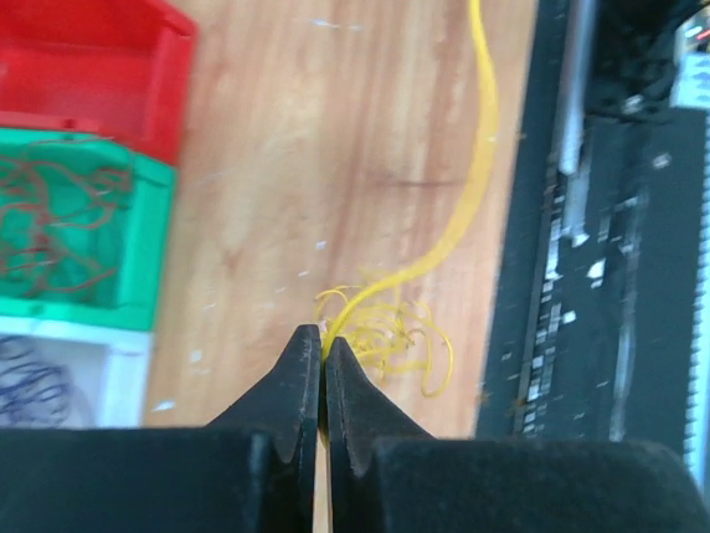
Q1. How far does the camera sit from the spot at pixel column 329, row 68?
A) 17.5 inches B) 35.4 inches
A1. A

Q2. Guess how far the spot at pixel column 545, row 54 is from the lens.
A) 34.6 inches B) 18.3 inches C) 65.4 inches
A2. B

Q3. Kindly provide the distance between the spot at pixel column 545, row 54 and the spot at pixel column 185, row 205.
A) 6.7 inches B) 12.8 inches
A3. B

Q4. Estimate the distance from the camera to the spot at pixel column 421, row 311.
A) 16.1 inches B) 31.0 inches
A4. A

